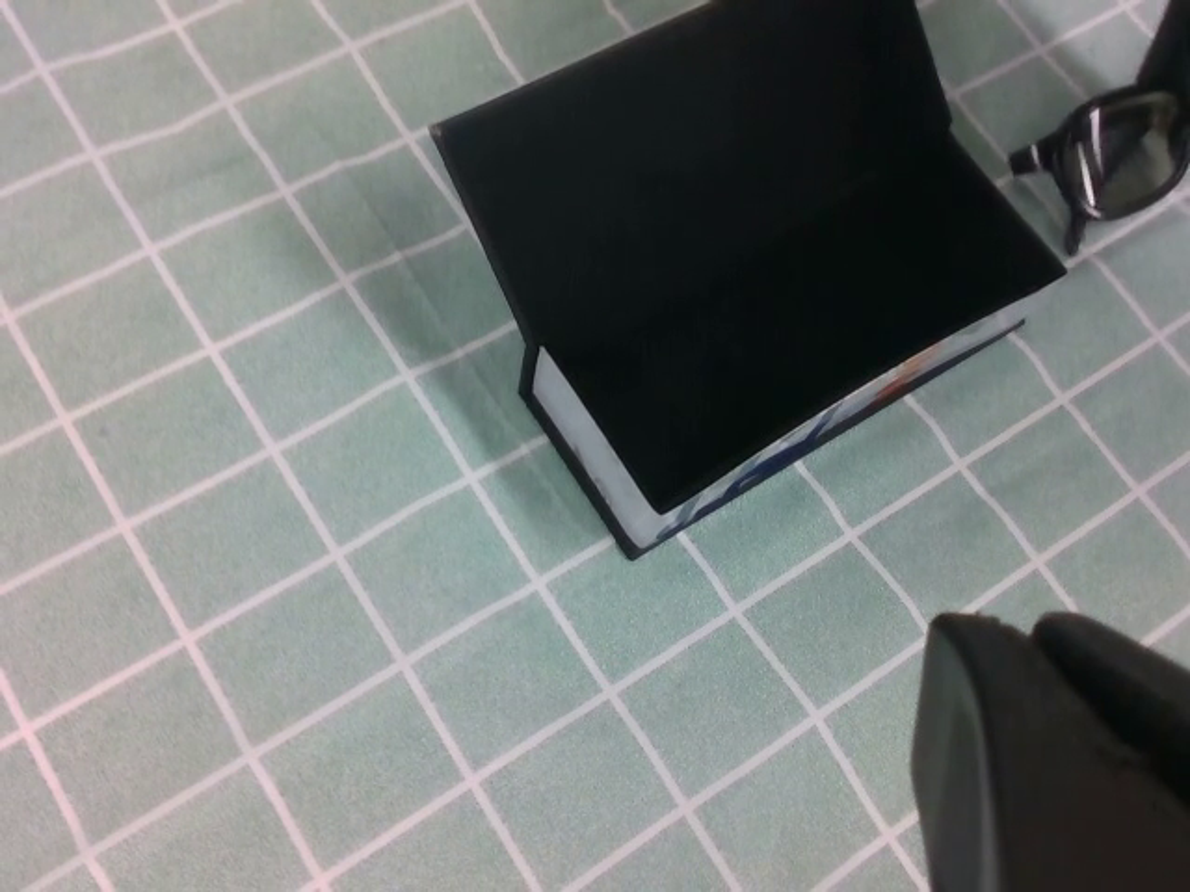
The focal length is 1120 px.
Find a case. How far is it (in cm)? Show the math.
Location: (744, 261)
Endpoints: (525, 347), (948, 105)
Apparent span = √((948 − 525)² + (347 − 105)²) = 487 px
Actual span ≈ 15.6 cm
Distance from the camera = focal length × actual span ÷ apparent span = 1120 × 15.6 ÷ 487 = 35.9 cm
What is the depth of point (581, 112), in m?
0.315
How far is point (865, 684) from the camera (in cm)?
33.5
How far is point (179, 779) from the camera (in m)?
0.308
